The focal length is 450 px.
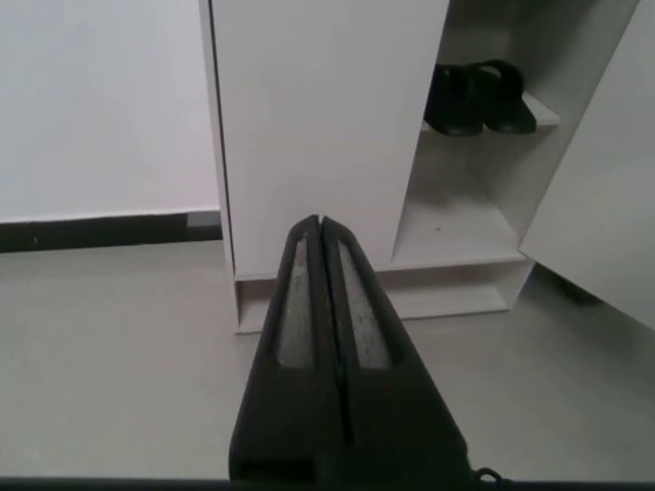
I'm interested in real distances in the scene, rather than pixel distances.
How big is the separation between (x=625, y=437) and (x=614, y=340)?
17.5 cm

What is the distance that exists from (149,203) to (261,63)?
45.6cm

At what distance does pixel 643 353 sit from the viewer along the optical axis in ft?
2.476

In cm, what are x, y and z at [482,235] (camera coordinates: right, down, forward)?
(24.0, -1.6, 72.9)

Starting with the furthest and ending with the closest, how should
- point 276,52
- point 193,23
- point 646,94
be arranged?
point 193,23
point 646,94
point 276,52

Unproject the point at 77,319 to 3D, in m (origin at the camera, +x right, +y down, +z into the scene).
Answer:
(-0.408, 0.121, 0.690)

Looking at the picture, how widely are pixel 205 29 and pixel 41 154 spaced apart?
18.43 inches

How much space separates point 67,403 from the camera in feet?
1.920

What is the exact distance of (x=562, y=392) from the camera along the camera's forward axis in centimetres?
69.0

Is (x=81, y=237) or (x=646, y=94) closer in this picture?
(x=646, y=94)

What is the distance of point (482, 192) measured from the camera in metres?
0.813

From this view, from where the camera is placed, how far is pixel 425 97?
48.7cm

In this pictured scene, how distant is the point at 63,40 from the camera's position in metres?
0.589

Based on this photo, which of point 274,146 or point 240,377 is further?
point 240,377

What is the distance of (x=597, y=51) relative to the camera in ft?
1.804

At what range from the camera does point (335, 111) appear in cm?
47.1

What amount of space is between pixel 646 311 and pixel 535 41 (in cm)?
39.0

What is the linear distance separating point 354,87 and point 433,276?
0.421 meters

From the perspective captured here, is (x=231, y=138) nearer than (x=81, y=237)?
Yes

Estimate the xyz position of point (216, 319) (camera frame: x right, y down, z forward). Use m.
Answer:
(-0.182, 0.121, 0.715)

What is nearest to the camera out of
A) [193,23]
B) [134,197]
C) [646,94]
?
[646,94]

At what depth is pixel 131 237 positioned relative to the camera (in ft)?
2.657

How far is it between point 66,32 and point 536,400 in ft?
2.778
